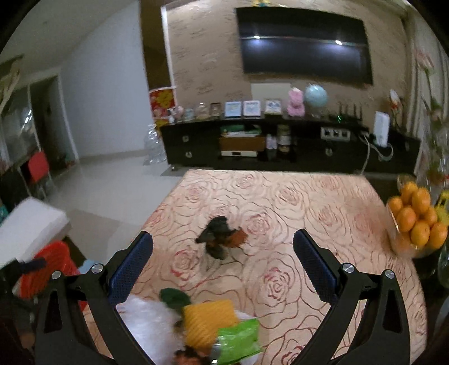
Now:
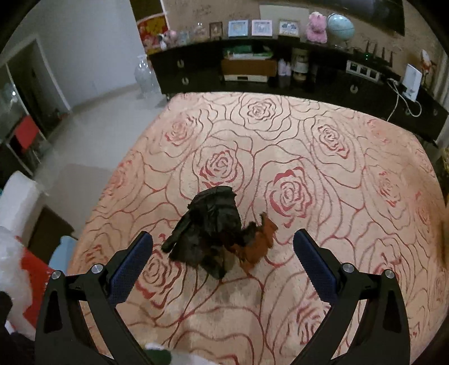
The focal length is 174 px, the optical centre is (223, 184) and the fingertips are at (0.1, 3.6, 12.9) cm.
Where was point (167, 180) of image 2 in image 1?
[189, 220]
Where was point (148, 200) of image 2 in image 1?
[178, 229]
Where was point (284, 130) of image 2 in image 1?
[258, 193]
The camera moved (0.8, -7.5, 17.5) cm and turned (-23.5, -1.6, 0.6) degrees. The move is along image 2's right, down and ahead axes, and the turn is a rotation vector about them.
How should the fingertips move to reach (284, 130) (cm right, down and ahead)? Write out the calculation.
In image 1: (258, 193)
Lens distortion: too large to triangulate
Depth: about 25.3 cm
Right of the camera: about 9.7 cm
Down from the camera: about -8.5 cm
Offset = (right, down, depth) - fingertips = (9.7, -8.5, 25.3) - (0.1, 3.6, 12.9) = (9.6, -12.1, 12.4) cm
Would closing now pinch that exact spot? no
